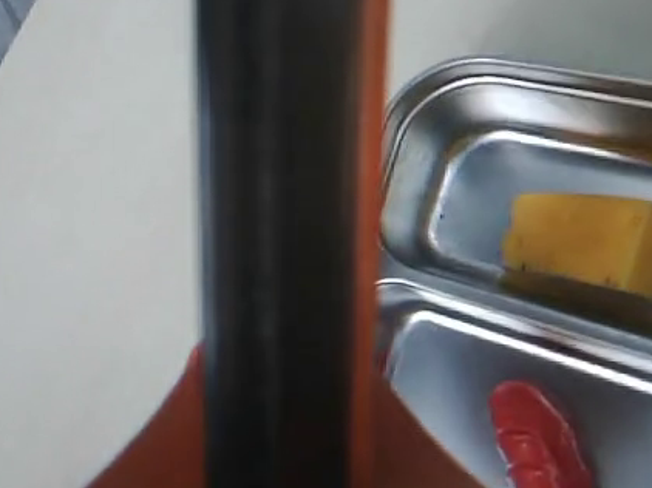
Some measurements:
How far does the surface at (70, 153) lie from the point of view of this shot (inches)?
Estimated at 17.1 inches.
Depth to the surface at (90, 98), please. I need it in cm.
Its depth is about 43.2 centimeters.
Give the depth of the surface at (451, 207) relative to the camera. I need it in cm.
34.3 centimeters.
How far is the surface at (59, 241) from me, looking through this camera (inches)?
The camera is 16.8 inches from the surface at (59, 241).
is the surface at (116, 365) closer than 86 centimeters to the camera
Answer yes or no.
yes
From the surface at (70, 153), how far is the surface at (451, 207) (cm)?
They're about 22.7 centimeters apart.
